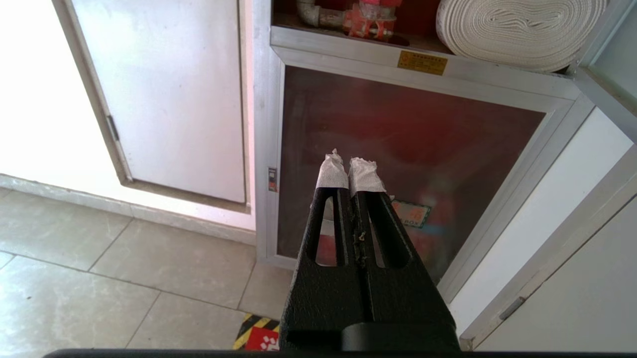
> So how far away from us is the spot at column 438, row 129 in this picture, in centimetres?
70.9 centimetres
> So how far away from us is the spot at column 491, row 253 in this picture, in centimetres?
88.6 centimetres
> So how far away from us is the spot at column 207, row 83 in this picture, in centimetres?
98.6 centimetres
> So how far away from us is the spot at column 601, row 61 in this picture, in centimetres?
56.3 centimetres
